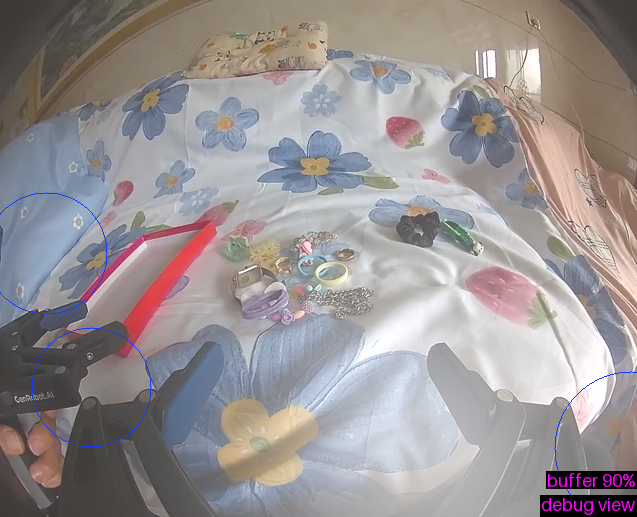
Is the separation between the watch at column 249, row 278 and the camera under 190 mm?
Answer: No.
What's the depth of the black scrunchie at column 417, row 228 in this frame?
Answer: 335 mm.
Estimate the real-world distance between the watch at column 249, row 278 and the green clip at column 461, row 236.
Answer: 296 mm.
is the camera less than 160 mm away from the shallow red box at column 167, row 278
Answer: No.
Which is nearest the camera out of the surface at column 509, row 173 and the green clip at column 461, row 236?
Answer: The green clip at column 461, row 236.
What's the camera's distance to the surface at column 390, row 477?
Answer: 118 mm.
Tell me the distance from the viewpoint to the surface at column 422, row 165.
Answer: 578 mm.
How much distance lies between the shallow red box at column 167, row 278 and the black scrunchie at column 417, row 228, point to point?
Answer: 360 mm.
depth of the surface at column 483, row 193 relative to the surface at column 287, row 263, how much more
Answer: 208 mm.
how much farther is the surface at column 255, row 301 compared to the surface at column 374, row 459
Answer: 112 mm.
